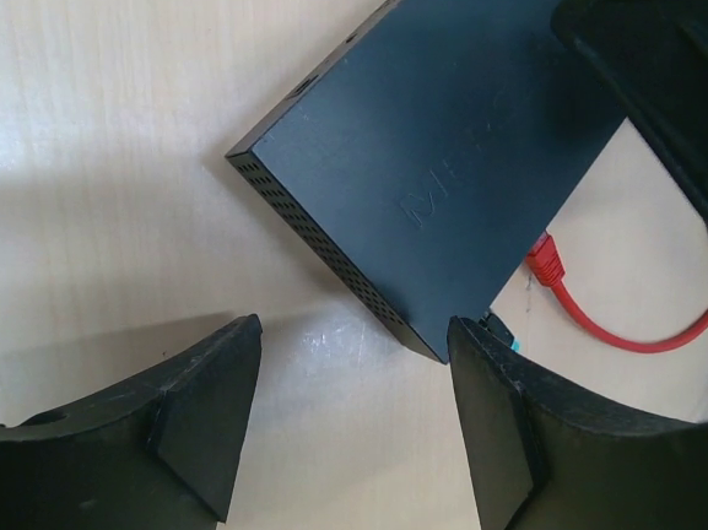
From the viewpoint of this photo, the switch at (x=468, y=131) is 6 inches away.
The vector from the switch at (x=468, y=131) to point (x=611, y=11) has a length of 2 inches.
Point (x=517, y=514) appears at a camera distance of 3 inches.
